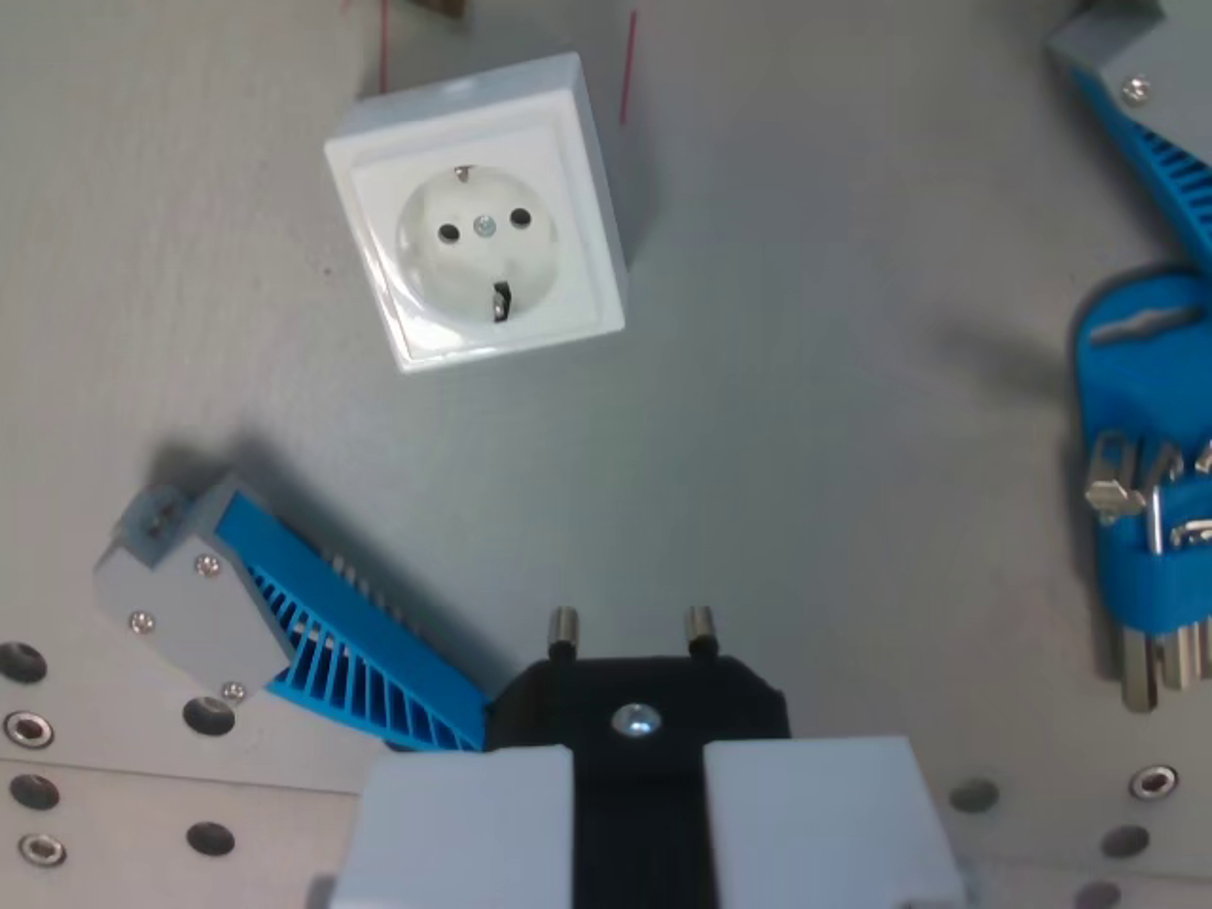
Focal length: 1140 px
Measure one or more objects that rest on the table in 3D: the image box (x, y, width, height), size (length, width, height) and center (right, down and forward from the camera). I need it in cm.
white power socket: [326, 53, 301, 318], [6.2, 6.1, 5.2], [-3.0, -6.5, 29.9] cm
blue hex key holder: [95, 477, 392, 275], [12.6, 4.3, 4.2], [-9.7, 5.6, 36.7] cm

